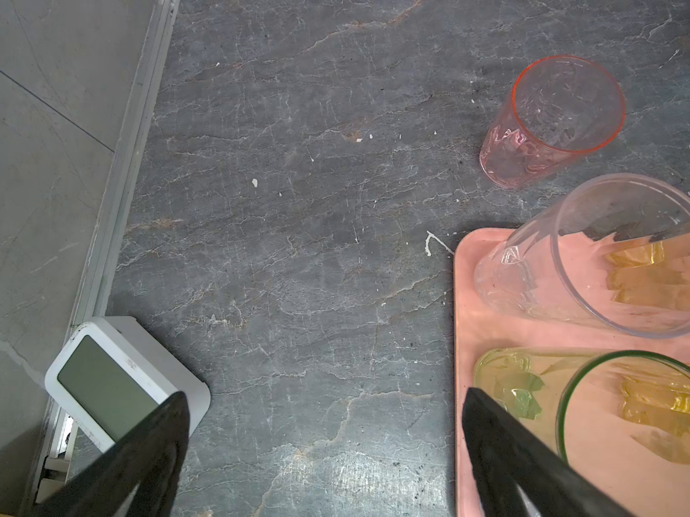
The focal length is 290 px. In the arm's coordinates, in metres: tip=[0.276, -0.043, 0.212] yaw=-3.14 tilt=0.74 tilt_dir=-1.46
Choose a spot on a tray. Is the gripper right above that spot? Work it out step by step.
Tray: pixel (487, 329)
Going straight down, the gripper lands at: (343, 358)
Offset right in the picture: about 0.139 m
Offset up in the picture: about 0.027 m
Picture right, in the arm's axes = (cos(yaw), sin(yaw)) = (cos(-3.14), sin(-3.14)) = (-1.000, -0.002)
Picture up, in the arm's axes = (-sin(yaw), cos(yaw)) = (0.002, -1.000)
Move = offset right * picture right + offset up * picture up = 0.139 * (-1.000, -0.002) + 0.027 * (0.002, -1.000) = (-0.139, -0.027) m
Goal = tip + move = (0.276, -0.043) + (-0.139, -0.027) = (0.137, -0.070) m
Length of the move = sqrt((-0.139)^2 + (-0.027)^2) = 0.142 m
Lined up (within 0.02 m)? 0.142 >= 0.02, so no
